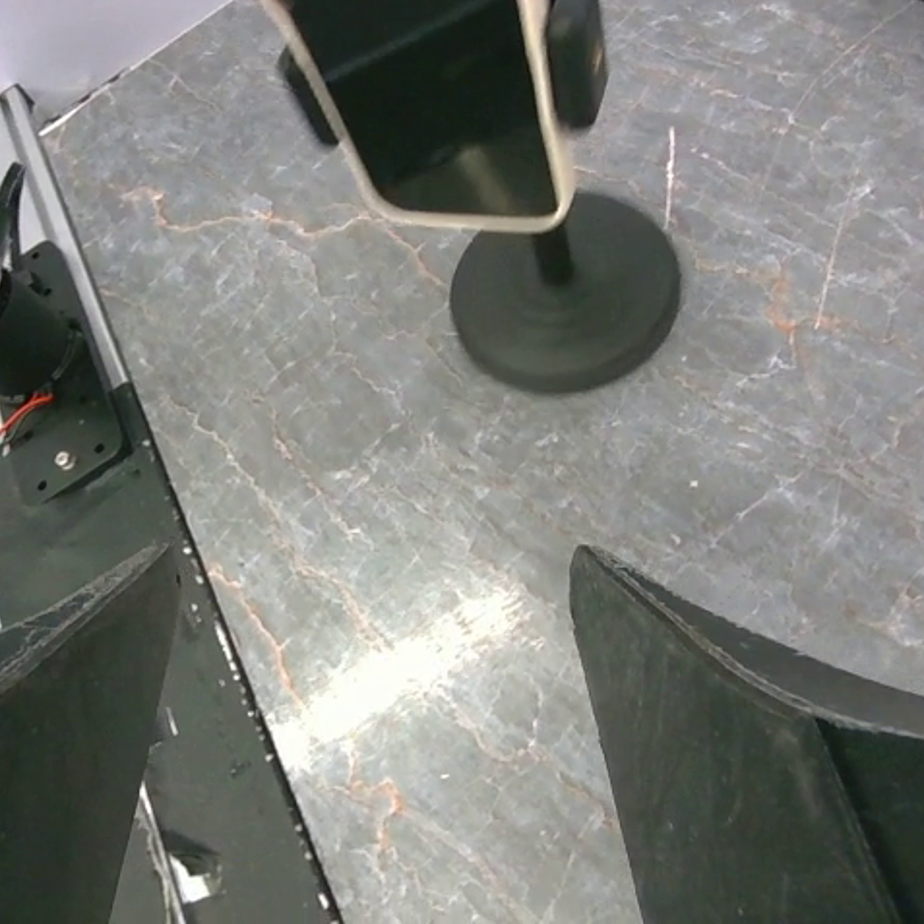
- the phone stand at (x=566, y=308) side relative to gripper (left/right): right
